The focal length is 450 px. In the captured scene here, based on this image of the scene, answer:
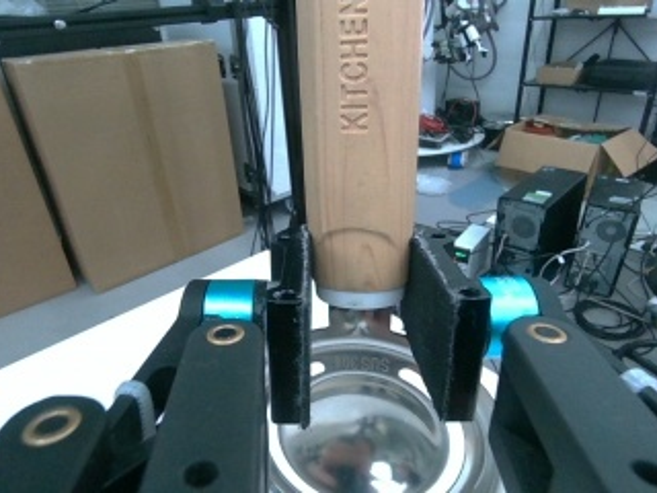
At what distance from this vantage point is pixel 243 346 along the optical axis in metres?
0.063

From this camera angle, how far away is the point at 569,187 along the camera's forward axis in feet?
5.150

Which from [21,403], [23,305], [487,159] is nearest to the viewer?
[21,403]

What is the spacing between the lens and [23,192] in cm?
160.2

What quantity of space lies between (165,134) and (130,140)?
14.7cm

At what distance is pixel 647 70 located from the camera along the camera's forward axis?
89.52 inches

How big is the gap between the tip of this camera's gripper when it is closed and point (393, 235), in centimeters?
1.7

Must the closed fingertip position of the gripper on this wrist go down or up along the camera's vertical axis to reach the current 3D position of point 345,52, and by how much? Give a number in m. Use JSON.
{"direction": "up", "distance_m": 0.046}

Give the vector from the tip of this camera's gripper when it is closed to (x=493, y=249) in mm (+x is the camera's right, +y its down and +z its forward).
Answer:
(594, 5, 1532)

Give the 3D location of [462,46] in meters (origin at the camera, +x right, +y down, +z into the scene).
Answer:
(0.800, -1.196, 2.682)

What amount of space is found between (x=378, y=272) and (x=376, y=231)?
0.033 feet

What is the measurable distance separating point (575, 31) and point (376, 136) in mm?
3177

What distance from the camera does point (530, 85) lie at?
270.5 cm

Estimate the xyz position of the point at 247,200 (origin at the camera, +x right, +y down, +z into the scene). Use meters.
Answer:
(-0.436, -0.248, 2.379)

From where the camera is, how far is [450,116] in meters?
3.072

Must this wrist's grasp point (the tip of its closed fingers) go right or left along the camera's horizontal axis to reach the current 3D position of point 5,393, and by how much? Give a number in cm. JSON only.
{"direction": "left", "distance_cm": 37.5}

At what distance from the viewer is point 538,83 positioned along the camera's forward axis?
267.3 cm

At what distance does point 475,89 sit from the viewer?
3.169m

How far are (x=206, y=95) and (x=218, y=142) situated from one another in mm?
211

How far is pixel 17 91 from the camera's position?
145.5 cm

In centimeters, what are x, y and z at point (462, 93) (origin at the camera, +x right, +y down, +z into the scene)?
(96.5, -110.2, 324.0)

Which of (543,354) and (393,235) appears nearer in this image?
(543,354)

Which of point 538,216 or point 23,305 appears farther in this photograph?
point 23,305

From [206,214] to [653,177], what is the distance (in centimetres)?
233.3

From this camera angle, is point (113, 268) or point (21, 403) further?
point (113, 268)

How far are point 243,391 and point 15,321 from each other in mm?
2048

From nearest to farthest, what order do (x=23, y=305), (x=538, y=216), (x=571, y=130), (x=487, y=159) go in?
1. (x=538, y=216)
2. (x=23, y=305)
3. (x=571, y=130)
4. (x=487, y=159)
